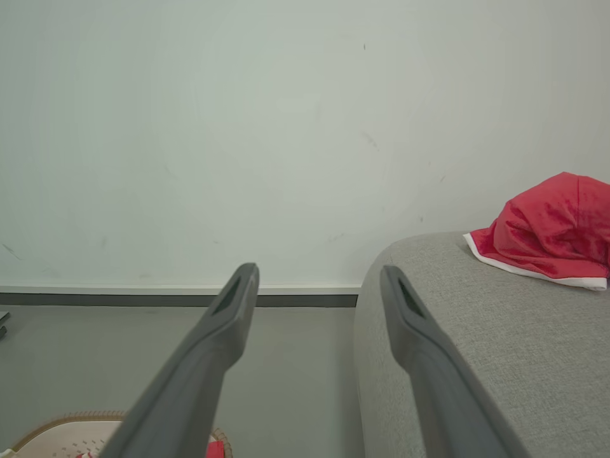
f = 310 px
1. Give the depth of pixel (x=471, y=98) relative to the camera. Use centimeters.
It's roughly 57.1 cm from the lens.
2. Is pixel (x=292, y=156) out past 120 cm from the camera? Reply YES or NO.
NO
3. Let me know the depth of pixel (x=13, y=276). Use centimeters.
Approximately 79.6 cm.
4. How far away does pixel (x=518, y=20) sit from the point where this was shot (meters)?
Somewhere near 0.506 m.
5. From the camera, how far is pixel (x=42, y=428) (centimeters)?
Approximately 39.4 cm.
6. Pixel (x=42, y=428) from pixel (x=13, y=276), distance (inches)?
It's about 23.0 in.
